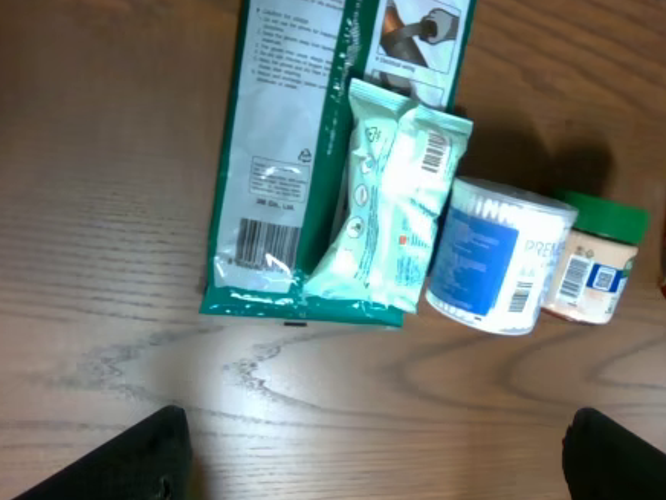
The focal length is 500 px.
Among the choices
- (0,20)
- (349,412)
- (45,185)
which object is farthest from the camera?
(349,412)

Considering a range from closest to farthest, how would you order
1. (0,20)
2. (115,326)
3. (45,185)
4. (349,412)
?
(0,20) < (45,185) < (115,326) < (349,412)

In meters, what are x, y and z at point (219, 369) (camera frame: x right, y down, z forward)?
(-0.076, 0.081, 0.342)

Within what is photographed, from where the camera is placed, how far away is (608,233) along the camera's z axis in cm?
30.6

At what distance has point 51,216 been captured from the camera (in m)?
0.29

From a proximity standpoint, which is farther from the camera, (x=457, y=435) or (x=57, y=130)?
(x=457, y=435)

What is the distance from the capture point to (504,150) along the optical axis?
342 mm

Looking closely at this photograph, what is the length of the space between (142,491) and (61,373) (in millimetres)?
275

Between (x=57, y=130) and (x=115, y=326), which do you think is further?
(x=115, y=326)

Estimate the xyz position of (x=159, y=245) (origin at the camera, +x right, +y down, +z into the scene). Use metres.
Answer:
(-0.104, -0.003, 0.310)

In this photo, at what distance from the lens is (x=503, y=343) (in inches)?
15.44

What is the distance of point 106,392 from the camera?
0.33 metres

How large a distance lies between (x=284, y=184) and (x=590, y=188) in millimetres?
237

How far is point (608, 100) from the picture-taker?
0.35 m

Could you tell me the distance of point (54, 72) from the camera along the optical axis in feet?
0.89

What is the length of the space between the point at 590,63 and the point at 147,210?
312 millimetres

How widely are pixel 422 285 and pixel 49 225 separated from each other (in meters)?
0.23

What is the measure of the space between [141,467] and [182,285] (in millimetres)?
246

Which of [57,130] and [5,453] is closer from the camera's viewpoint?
[57,130]

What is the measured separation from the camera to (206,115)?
0.965 feet

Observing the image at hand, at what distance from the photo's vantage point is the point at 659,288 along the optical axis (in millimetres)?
413

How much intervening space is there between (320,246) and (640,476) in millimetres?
257

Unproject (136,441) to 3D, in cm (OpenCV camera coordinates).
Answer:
(-3.2, 3.1, 8.3)
